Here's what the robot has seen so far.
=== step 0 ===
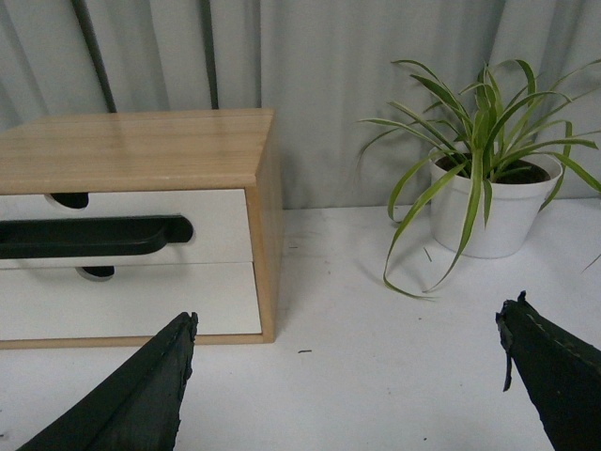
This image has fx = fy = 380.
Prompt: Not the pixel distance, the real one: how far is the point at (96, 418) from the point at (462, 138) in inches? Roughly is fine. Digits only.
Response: 25

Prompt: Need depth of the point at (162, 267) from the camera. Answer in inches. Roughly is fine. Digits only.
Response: 15

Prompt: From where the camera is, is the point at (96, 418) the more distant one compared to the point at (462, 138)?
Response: no

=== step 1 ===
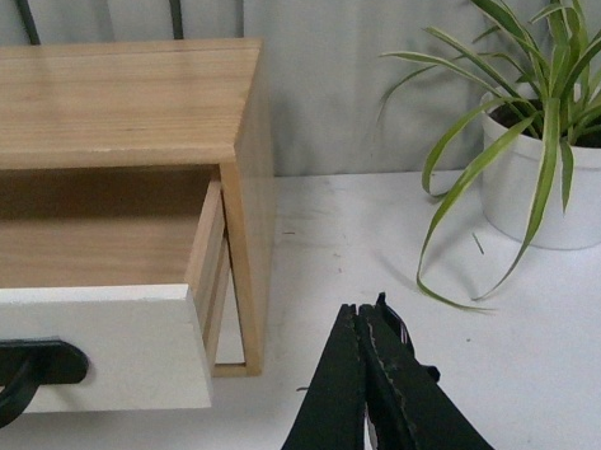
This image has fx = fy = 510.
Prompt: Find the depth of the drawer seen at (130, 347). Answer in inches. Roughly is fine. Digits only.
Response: 9

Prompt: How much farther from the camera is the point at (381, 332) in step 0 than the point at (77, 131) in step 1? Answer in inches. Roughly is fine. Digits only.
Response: 5

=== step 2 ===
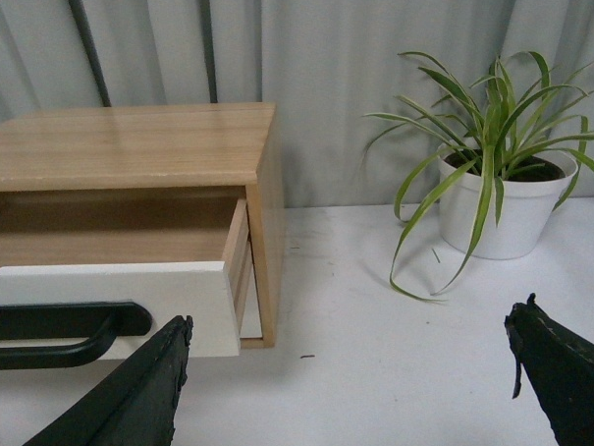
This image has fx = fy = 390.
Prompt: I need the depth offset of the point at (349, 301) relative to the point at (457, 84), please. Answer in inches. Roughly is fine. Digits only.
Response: -3

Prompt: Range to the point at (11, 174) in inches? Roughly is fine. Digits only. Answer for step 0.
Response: 14

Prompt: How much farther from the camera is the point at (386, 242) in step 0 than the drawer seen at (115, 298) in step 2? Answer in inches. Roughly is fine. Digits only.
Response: 15

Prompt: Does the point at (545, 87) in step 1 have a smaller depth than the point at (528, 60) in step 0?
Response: yes

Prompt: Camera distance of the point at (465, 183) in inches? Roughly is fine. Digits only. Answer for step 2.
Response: 20

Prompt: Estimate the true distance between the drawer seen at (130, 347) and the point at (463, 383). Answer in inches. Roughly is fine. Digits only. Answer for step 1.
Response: 11

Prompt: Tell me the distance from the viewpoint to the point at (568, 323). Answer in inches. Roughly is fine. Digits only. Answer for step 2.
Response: 18

